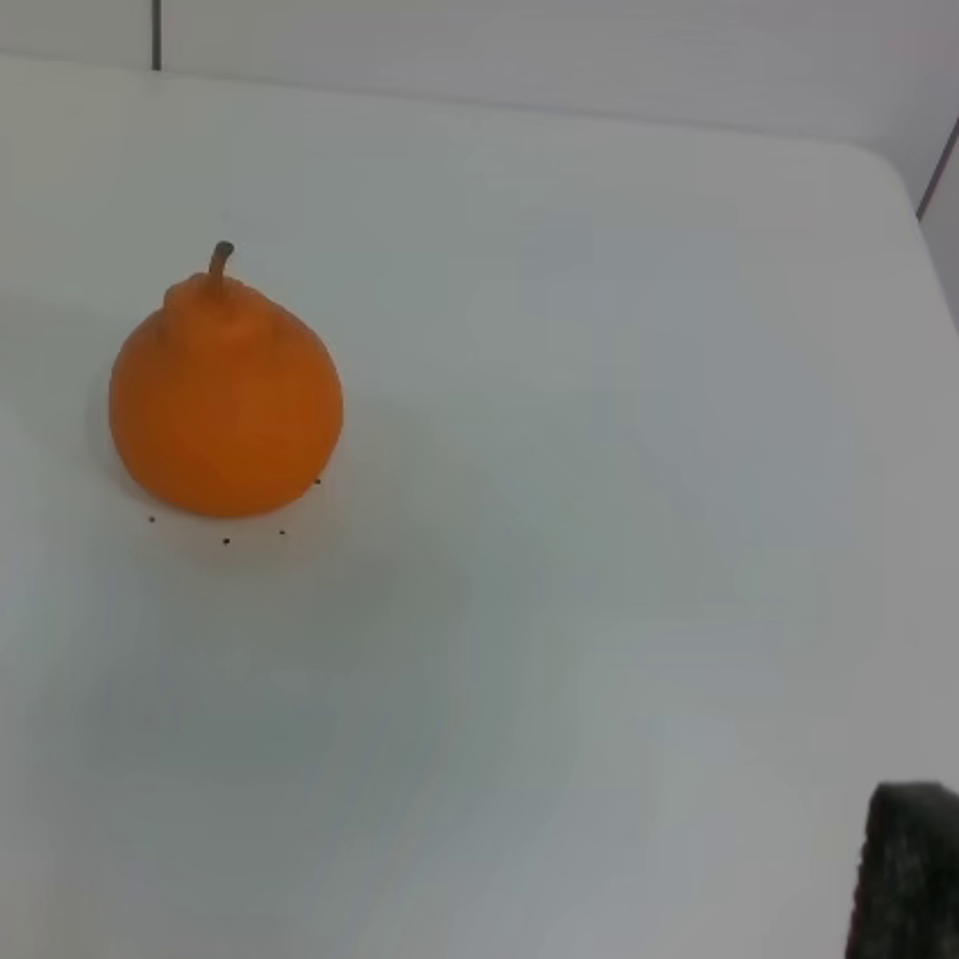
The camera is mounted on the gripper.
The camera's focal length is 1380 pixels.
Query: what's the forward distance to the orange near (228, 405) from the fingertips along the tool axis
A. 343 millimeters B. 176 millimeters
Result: A. 343 millimeters
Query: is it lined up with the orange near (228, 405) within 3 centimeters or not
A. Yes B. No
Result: B. No
